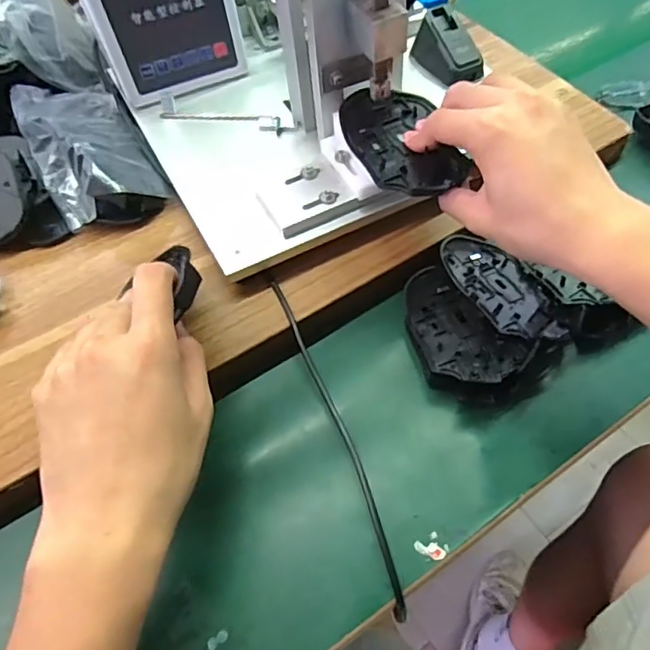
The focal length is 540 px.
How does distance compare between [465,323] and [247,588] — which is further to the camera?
[465,323]

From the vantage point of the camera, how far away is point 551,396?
1.214 feet

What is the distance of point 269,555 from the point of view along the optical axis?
323 mm

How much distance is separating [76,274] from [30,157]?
4.07 inches

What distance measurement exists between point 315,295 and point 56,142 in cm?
23.1

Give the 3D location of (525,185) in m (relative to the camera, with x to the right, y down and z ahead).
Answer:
(0.112, -0.077, 0.291)

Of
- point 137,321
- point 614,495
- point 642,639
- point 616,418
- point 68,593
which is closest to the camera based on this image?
point 68,593

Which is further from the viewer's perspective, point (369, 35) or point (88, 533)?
point (369, 35)

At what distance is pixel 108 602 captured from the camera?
9.28 inches

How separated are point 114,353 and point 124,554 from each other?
9.2 cm

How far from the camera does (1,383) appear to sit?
0.368 m

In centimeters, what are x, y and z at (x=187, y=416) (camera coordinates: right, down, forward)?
(-6.9, 4.8, 28.2)

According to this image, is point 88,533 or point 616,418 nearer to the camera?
point 88,533

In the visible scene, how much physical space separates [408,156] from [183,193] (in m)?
0.174

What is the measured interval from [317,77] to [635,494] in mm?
516

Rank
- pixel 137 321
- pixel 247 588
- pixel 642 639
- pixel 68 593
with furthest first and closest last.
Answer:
pixel 642 639 > pixel 247 588 > pixel 137 321 > pixel 68 593

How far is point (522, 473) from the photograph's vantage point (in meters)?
0.337

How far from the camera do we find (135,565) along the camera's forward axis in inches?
9.68

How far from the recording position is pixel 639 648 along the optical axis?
445mm

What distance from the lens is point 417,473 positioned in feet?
1.124

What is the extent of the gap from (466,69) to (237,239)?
260mm

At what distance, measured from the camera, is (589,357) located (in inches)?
14.96

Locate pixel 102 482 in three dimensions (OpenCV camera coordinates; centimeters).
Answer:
(-10.0, 7.3, 25.4)
